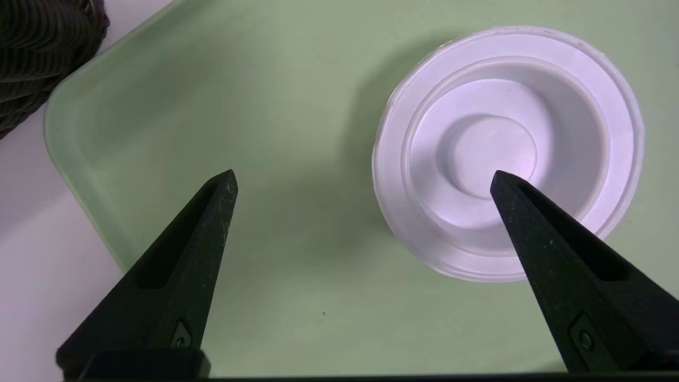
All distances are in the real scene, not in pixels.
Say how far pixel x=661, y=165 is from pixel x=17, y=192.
approx. 35.5 cm

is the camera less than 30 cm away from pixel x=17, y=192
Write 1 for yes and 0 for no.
1

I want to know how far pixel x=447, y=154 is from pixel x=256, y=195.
approx. 10.2 cm

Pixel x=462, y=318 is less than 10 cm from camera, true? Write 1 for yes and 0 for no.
0

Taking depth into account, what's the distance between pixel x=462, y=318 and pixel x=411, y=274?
approx. 3.7 cm

